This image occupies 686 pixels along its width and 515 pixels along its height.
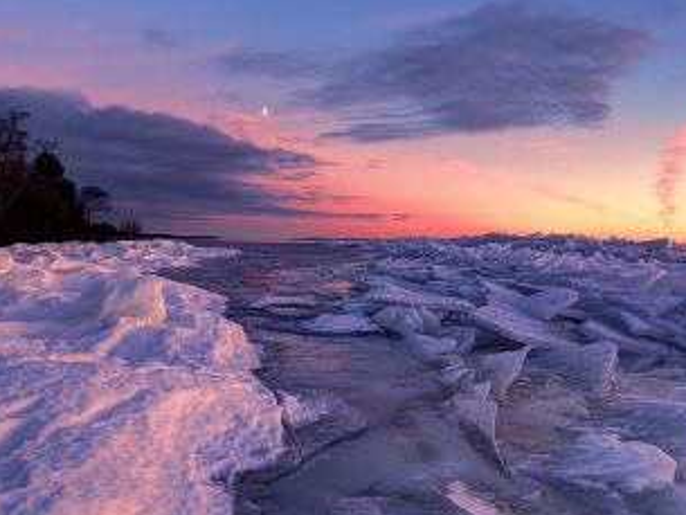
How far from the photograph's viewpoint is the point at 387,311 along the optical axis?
6458 mm

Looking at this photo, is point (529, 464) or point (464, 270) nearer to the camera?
point (529, 464)

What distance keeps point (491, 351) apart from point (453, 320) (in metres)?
1.41

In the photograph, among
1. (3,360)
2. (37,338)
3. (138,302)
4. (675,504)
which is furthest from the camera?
(138,302)

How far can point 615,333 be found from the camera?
580 cm

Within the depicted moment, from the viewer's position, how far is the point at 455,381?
4111 millimetres

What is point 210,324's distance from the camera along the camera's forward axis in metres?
5.49

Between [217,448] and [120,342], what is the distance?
185 cm

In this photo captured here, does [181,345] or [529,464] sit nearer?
[529,464]

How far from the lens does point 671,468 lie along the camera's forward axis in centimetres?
248

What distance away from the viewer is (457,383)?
4.09m

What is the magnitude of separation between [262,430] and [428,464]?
0.77 m

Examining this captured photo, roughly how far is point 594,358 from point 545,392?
1.92ft

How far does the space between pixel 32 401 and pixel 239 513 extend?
1.01 m

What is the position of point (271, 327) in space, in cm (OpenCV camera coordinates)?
(-68, 68, 670)

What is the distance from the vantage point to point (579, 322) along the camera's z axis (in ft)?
22.4

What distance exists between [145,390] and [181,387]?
20cm

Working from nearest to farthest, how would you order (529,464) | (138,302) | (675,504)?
(675,504)
(529,464)
(138,302)

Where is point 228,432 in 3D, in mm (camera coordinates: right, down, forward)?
(-485, 751, 2971)

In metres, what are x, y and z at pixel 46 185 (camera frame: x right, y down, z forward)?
(-15.64, -3.78, 37.46)

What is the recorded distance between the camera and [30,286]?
6730 millimetres

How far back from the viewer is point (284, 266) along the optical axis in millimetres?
19891

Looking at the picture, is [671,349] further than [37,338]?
Yes
